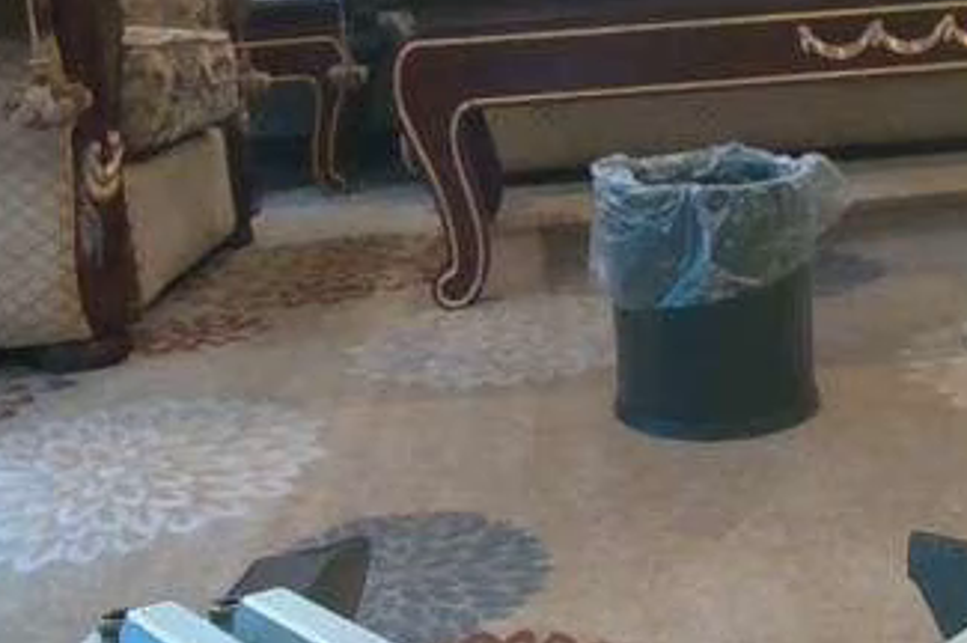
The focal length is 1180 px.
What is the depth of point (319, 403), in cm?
143.4
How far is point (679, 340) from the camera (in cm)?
119.7
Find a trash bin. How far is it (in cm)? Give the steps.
Pixel: (706, 236)
Opposite edges: (611, 291), (810, 291)
Size in pixels = 810 - 611 = 199 px
Actual size ≈ 20.7 cm
Depth = focal length × actual size / size in pixels = 1180 × 20.7 / 199 = 122.7 cm
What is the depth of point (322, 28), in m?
2.961
